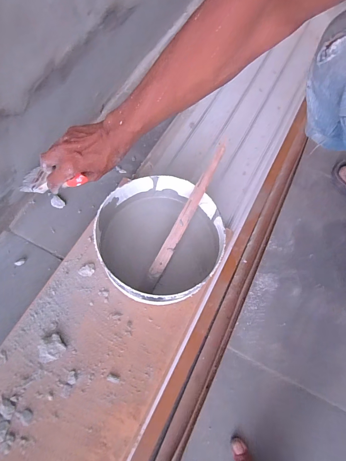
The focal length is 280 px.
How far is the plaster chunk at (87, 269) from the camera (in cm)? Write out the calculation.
Edges: (78, 271), (94, 271)
Real size: about 2.5 cm
Apparent size = 94 - 78 = 16 px
Distance = focal length * real size / apparent size = 280 * 2.5 / 16 = 43.8 cm
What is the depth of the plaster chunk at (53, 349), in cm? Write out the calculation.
Edges: (52, 332), (52, 361)
Real size: about 3.9 cm
Apparent size = 361 - 332 = 29 px
Distance = focal length * real size / apparent size = 280 * 3.9 / 29 = 37.7 cm
